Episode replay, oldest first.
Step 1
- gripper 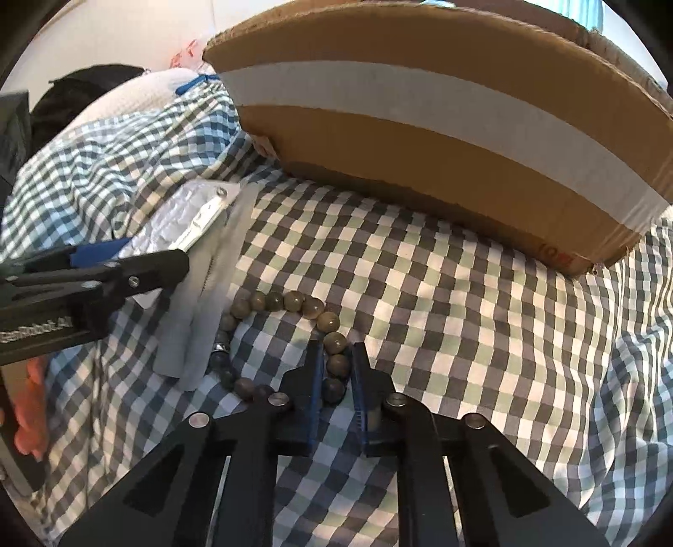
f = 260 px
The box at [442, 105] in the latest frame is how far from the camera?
around 83 millimetres
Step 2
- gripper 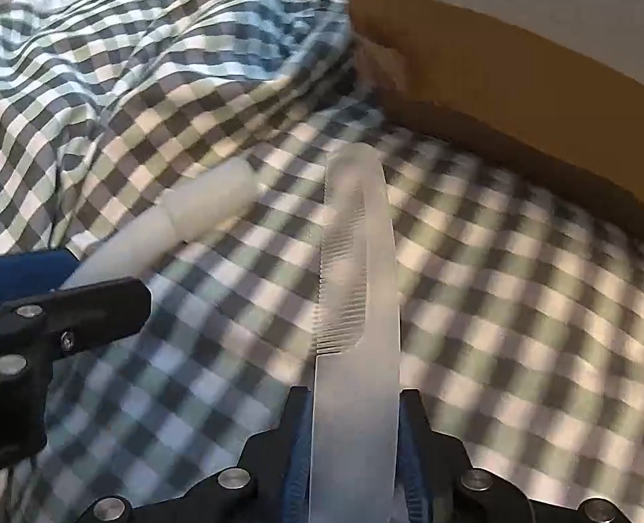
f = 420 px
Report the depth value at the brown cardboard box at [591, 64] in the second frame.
around 98 millimetres
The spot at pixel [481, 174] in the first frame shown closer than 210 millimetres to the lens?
yes
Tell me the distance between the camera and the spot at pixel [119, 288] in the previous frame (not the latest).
around 76 millimetres
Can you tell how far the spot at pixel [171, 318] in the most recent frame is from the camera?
around 141 millimetres
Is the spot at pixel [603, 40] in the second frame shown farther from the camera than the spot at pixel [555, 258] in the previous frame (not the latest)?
no
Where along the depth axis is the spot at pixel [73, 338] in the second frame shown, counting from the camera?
around 96 millimetres
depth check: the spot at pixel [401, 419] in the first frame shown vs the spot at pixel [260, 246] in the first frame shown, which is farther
the spot at pixel [260, 246] in the first frame shown
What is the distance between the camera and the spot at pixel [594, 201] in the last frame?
around 145 millimetres
